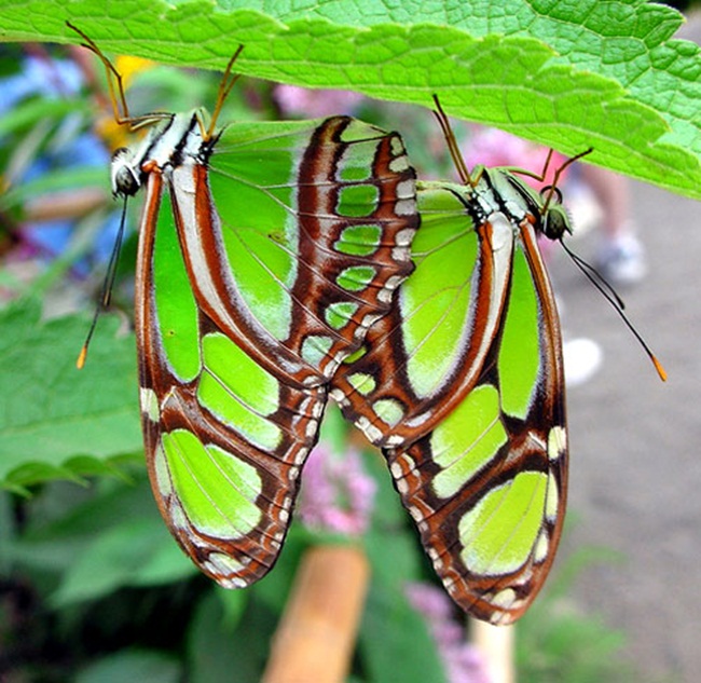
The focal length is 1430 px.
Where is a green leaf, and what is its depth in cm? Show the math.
Pixel: (123, 562)
Edge pixels: (54, 595), (175, 544)
Size in pixels = √((175 - 54)² + (595 - 544)²) = 131 px
True size ≈ 2.6 cm
Distance = focal length × true size / size in pixels = 1430 × 2.6 / 131 = 28.4 cm
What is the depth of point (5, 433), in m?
0.210
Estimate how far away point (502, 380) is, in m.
0.196
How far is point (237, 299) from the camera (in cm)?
19.0
